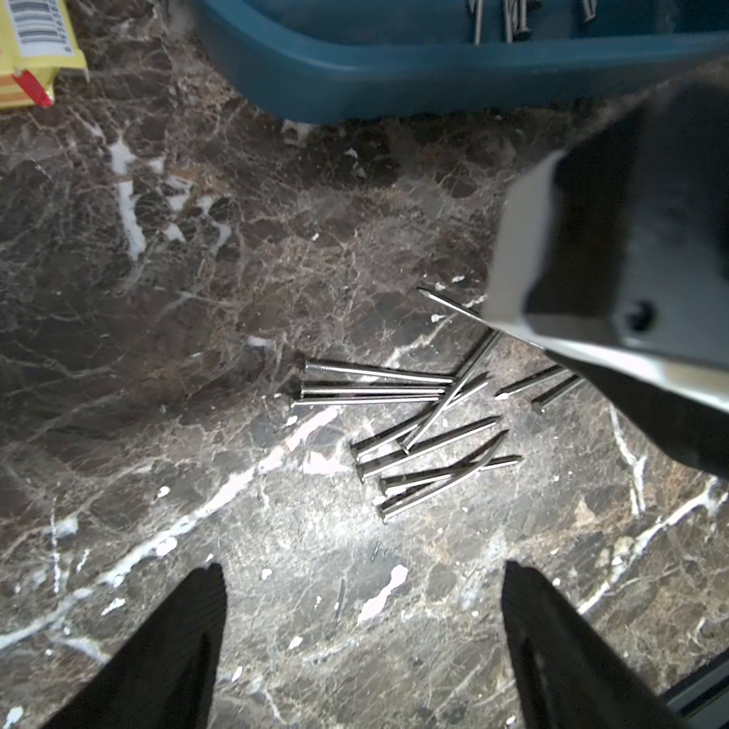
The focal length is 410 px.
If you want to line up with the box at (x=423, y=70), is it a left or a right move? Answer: Right.
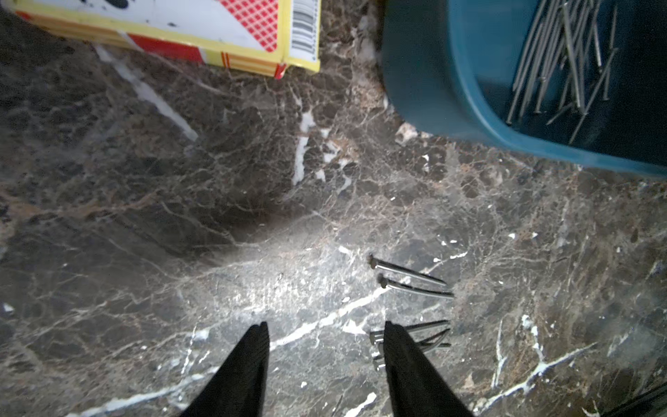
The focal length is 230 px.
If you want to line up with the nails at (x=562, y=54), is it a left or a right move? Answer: Right.
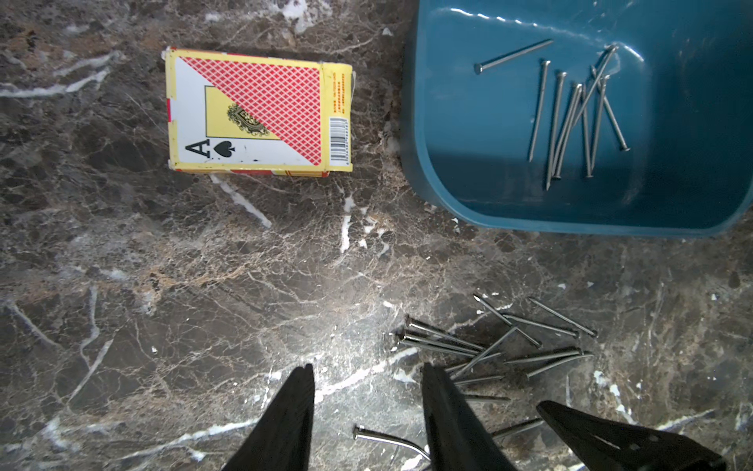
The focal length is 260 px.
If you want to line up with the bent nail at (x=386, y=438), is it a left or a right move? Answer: Right.
